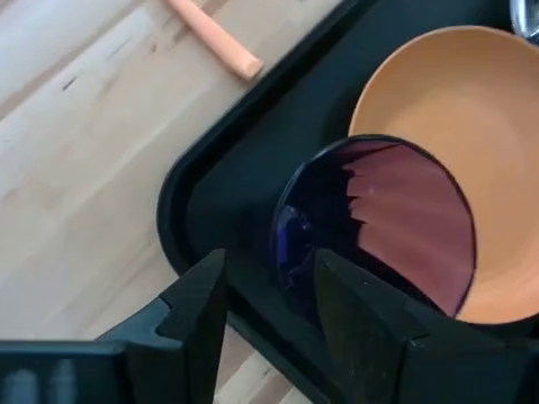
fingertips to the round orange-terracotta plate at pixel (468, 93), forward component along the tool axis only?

About 26.1 centimeters along the axis.

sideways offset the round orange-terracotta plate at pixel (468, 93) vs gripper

From here, 20.3 centimeters to the right.

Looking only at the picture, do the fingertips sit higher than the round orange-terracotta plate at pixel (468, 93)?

No.

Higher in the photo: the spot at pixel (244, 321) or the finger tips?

In the photo, the finger tips appear higher than the spot at pixel (244, 321).

